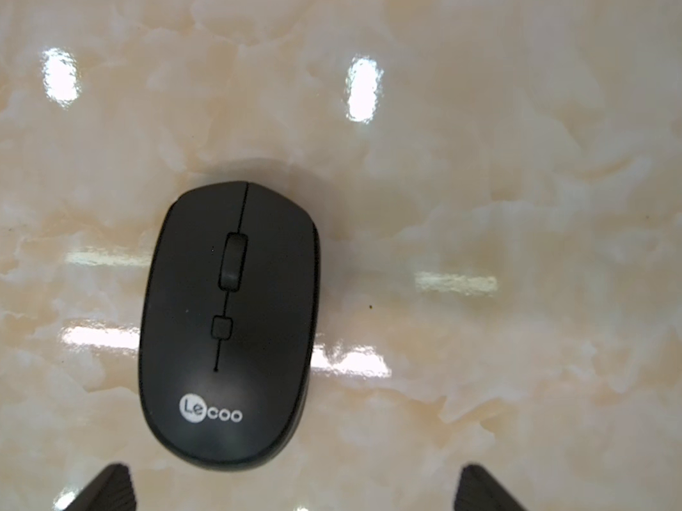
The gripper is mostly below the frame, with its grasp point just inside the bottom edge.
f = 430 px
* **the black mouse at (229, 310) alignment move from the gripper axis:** Left 0.02 m and up 0.01 m
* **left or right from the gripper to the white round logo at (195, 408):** Left
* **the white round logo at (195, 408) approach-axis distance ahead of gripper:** 0.04 m
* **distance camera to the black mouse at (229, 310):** 0.13 m
